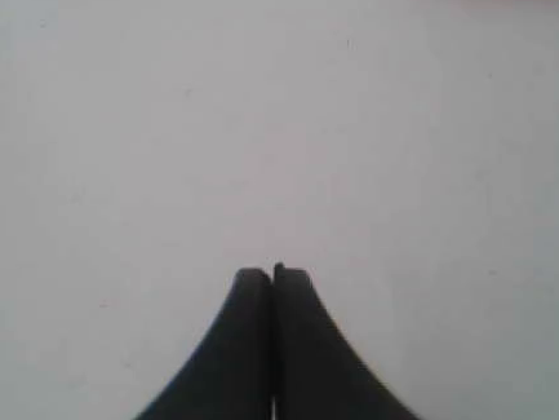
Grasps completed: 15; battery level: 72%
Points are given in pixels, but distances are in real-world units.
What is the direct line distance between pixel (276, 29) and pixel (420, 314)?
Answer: 21.0 cm
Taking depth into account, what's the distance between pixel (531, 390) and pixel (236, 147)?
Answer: 17.2 cm
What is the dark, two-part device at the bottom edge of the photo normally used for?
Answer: It appears to be a gripper, which is normally used for grasping and holding objects.
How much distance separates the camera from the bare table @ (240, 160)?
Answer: 32.2 cm
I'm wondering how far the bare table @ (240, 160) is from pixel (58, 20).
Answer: 19.2 cm
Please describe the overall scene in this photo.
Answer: The photo shows a plain, pale surface with a few small, faint marks on it. Two dark, tapering jaws extend into view from the bottom edge and meet near the centre. A sliver of something reddish is visible at the top right edge.
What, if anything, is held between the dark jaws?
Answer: Nothing is visibly held between the jaws, which appear to be closed together.
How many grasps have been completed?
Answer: 15 grasps
